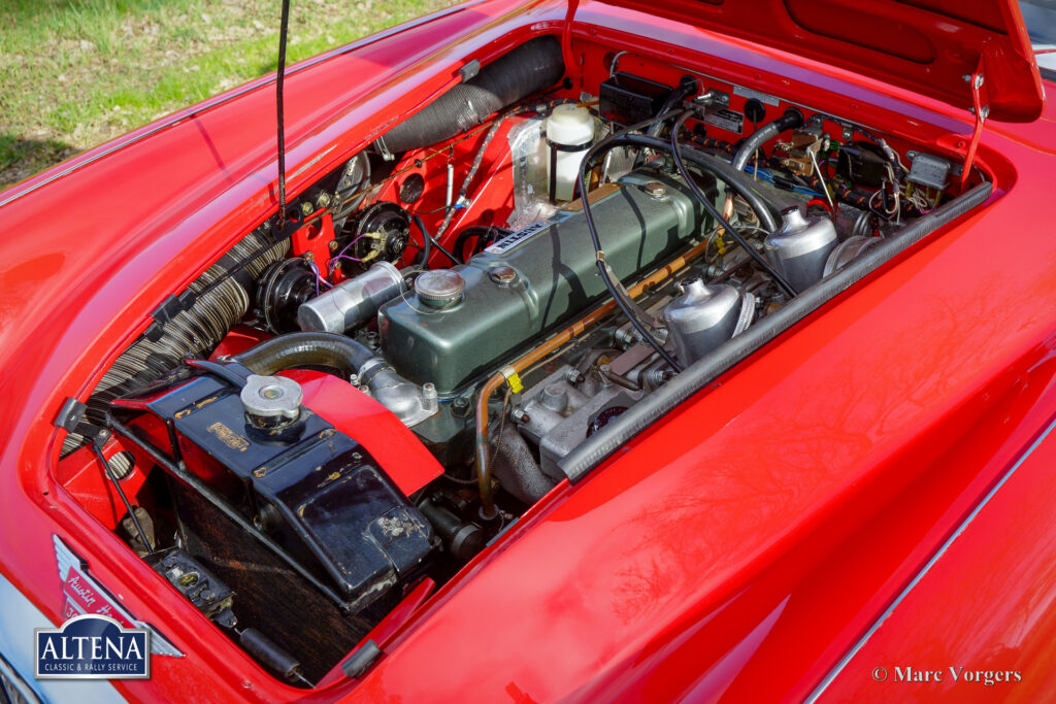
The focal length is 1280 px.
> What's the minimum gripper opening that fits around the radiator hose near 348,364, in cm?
About 3.8 centimeters across.
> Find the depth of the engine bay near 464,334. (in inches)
About 60.7 inches from the camera.
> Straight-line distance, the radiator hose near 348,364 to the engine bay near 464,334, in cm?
It's about 14.9 centimeters.
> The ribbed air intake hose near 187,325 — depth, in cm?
About 164.6 centimeters from the camera.
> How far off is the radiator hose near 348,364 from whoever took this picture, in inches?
Depth: 61.4 inches.
